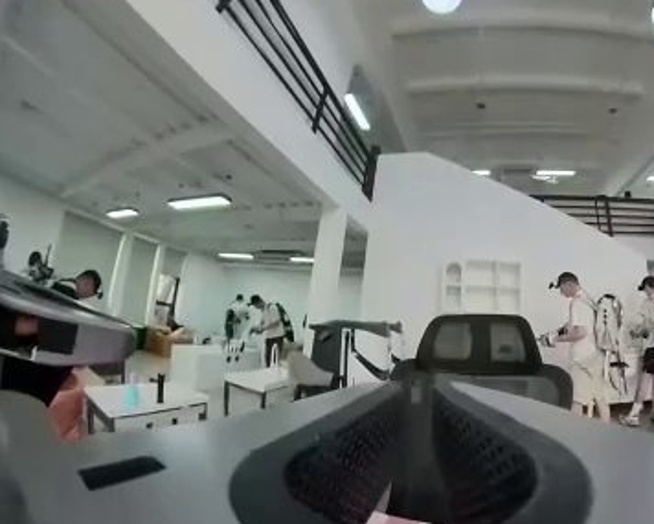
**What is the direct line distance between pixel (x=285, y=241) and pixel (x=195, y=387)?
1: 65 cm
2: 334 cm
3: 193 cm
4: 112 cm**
2

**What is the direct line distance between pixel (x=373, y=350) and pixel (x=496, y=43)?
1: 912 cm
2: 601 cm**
2

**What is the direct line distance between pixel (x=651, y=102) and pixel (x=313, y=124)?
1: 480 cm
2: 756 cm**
2

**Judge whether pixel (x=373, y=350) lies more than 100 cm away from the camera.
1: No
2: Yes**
2

